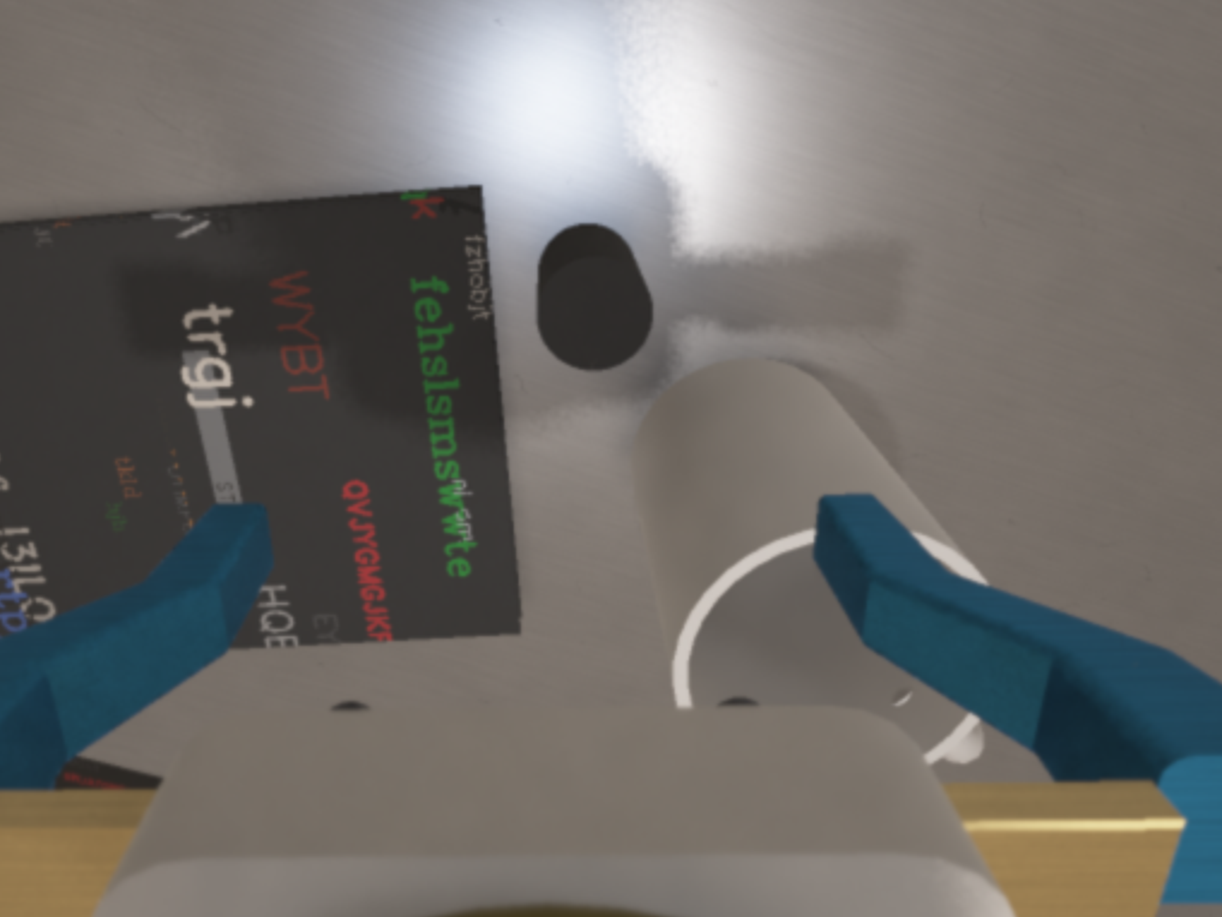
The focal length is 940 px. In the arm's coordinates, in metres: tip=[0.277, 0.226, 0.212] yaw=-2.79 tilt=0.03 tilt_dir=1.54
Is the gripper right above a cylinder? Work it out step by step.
Cylinder: at (591, 298)
Going straight down, the gripper lands at: (542, 318)
Error right in the picture: about 0.012 m
Error up in the picture: about 0.018 m
Picture right, in the arm's axes = (cos(yaw), sin(yaw)) = (cos(-2.79), sin(-2.79)) = (-0.939, -0.344)
Picture up, in the arm's axes = (-sin(yaw), cos(yaw)) = (0.344, -0.939)
Move = error right * picture right + error up * picture up = 0.012 * (-0.939, -0.344) + 0.018 * (0.344, -0.939) = (-0.005, -0.021) m
Goal = tip + move = (0.277, 0.226) + (-0.005, -0.021) = (0.272, 0.205) m
Distance to move = sqrt((-0.005)^2 + (-0.021)^2) = 0.022 m
Lined up (within 0.02 m)? 0.022 >= 0.02, so no
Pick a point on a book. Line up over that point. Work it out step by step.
Book: at (162, 402)
Going straight down, the gripper lands at: (542, 318)
Error right in the picture: about -0.115 m
Error up in the picture: about -0.022 m
Picture right, in the arm's axes = (cos(yaw), sin(yaw)) = (cos(-2.79), sin(-2.79)) = (-0.939, -0.344)
Picture up, in the arm's axes = (-sin(yaw), cos(yaw)) = (0.344, -0.939)
Move = error right * picture right + error up * picture up = -0.115 * (-0.939, -0.344) + (-0.022) * (0.344, -0.939) = (0.100, 0.060) m
Goal = tip + move = (0.277, 0.226) + (0.100, 0.060) = (0.377, 0.286) m
Distance to move = sqrt(0.100^2 + 0.060^2) = 0.117 m
Lined up to begin with (within 0.02 m)? 0.117 >= 0.02, so no
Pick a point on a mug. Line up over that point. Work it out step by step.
Mug: at (750, 502)
Going straight down, the gripper lands at: (542, 318)
Error right in the picture: about 0.045 m
Error up in the picture: about -0.017 m
Picture right, in the arm's axes = (cos(yaw), sin(yaw)) = (cos(-2.79), sin(-2.79)) = (-0.939, -0.344)
Picture up, in the arm's axes = (-sin(yaw), cos(yaw)) = (0.344, -0.939)
Move = error right * picture right + error up * picture up = 0.045 * (-0.939, -0.344) + (-0.017) * (0.344, -0.939) = (-0.048, 0.000) m
Goal = tip + move = (0.277, 0.226) + (-0.048, 0.000) = (0.229, 0.226) m
Distance to move = sqrt((-0.048)^2 + 0.000^2) = 0.048 m
Lined up to begin with (within 0.02 m)? 0.048 >= 0.02, so no
